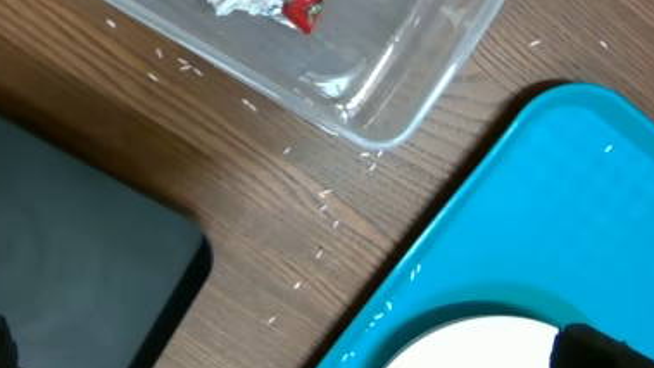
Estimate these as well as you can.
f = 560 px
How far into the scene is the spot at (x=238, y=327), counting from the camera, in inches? 15.2 inches.
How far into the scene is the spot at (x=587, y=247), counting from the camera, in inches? 15.7 inches.
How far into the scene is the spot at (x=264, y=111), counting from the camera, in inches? 14.1 inches.
